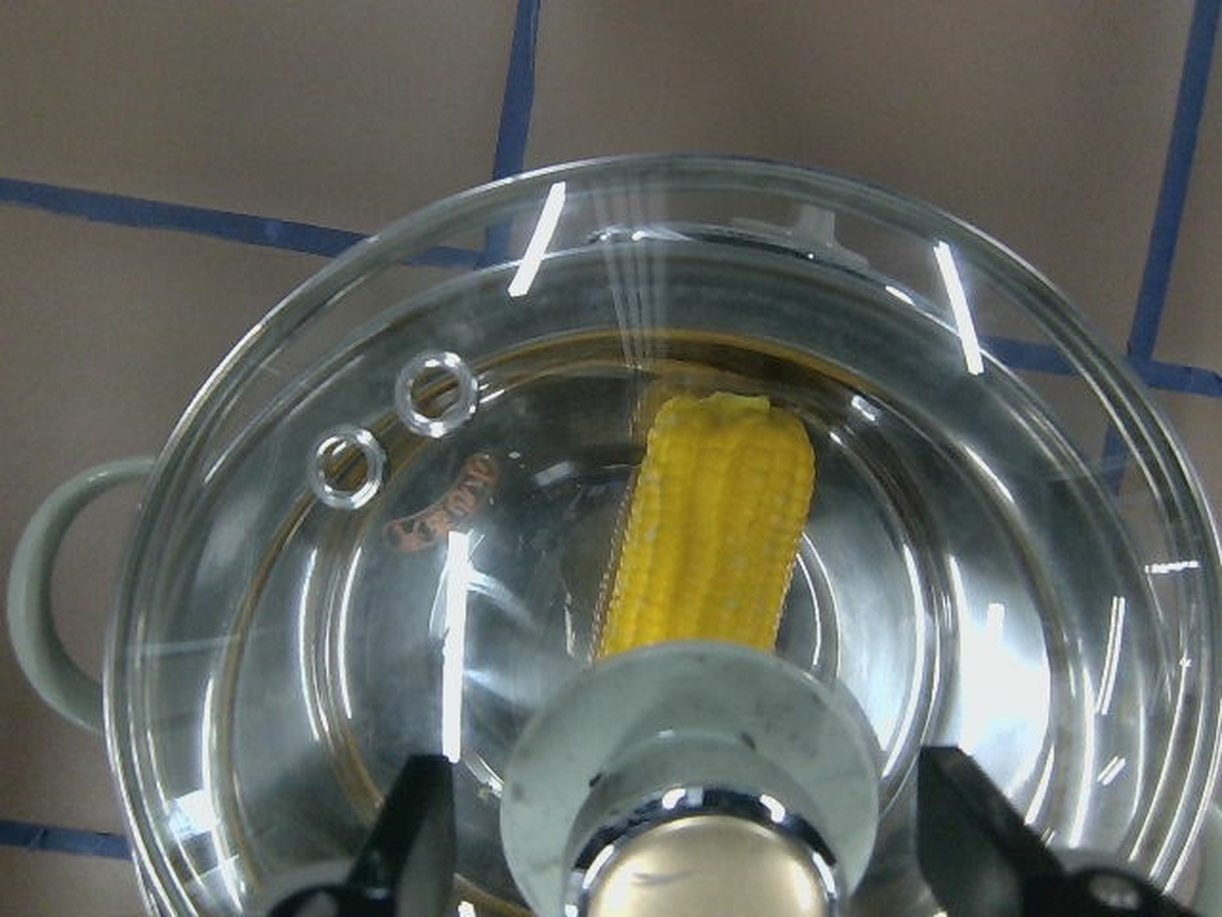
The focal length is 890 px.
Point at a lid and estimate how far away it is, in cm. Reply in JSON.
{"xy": [371, 558], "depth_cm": 25.4}
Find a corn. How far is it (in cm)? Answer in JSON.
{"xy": [722, 488], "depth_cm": 23.5}
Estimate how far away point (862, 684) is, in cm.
28.4
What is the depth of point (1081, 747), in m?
0.22
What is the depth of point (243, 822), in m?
0.22
